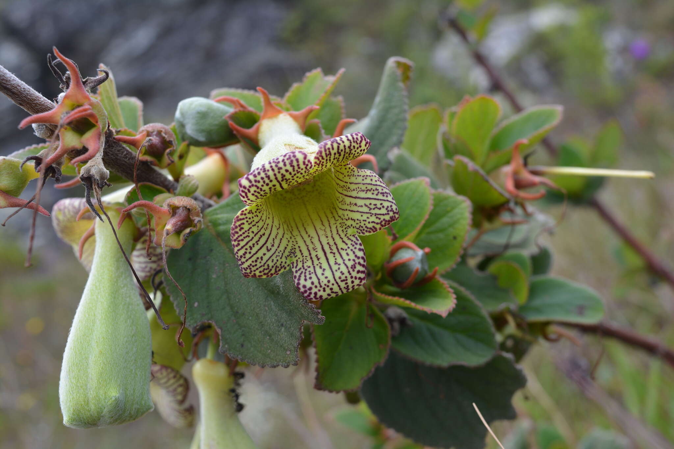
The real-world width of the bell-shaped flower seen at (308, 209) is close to 0.04 metres.
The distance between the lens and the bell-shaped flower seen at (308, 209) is 0.14 metres.
